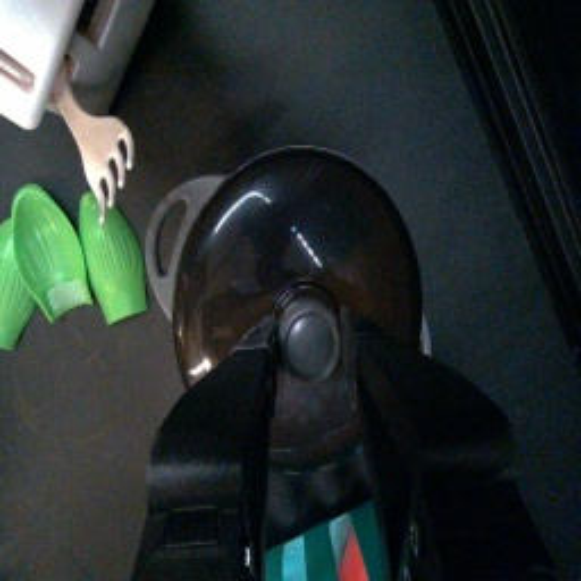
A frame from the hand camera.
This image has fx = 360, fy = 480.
How much farther away does point (557, 318) sit than the white fork seen at (100, 148)? Reply in plain English. -> Along the optical axis, point (557, 318) lies beyond the white fork seen at (100, 148) by 0.123 m.
The white fork seen at (100, 148) from point (557, 318), distance? Reply in plain English. -> The real-world distance between the white fork seen at (100, 148) and point (557, 318) is approximately 0.282 m.
Report the depth value at point (371, 520). Reply in plain English. -> In camera coordinates, point (371, 520) has a depth of 0.227 m.
i need the depth for point (534, 130)
Reply in plain English. -> The estimated depth of point (534, 130) from the camera is 0.200 m.
How much distance separates the camera from point (130, 554)? Reply in plain English. -> Seen from the camera, point (130, 554) lies at a depth of 0.235 m.
what depth is point (216, 432) at
Reply in plain English. -> The distance from the camera to point (216, 432) is 0.075 m.
How far off is point (452, 516) from whoever took this picture? Reply in plain English. -> Relative to the camera, point (452, 516) sits at a depth of 0.069 m.
What distance separates point (107, 275) from the camera? Reply in plain English. -> Seen from the camera, point (107, 275) lies at a depth of 0.192 m.
